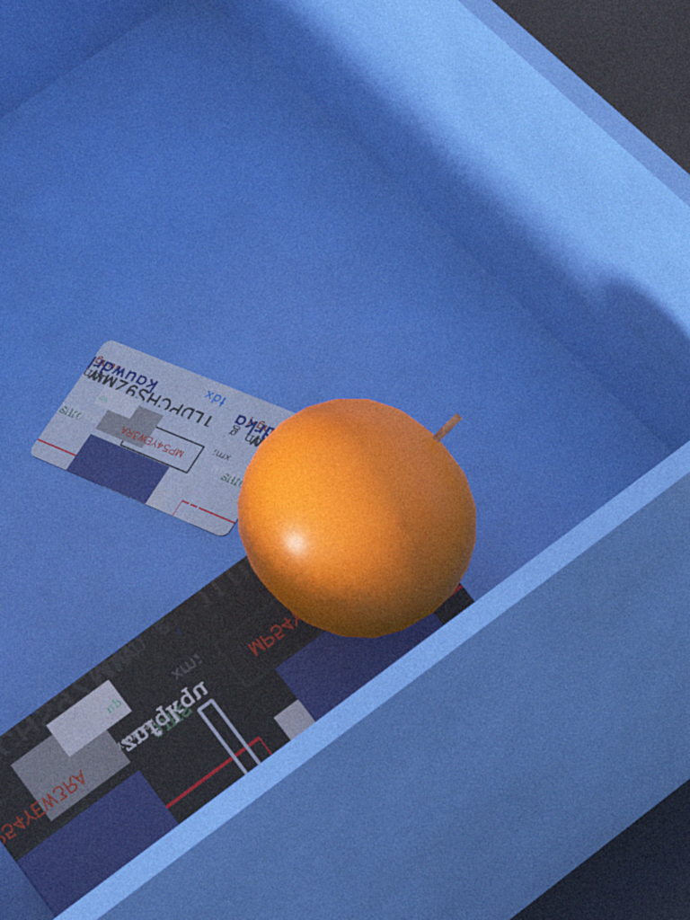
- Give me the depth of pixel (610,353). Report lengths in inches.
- 32.1 inches
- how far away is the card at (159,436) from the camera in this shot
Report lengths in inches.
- 34.2 inches
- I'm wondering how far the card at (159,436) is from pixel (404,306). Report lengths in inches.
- 3.9 inches
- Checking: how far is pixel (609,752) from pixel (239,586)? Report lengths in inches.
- 5.0 inches
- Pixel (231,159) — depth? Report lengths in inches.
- 36.6 inches
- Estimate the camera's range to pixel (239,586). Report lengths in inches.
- 29.8 inches
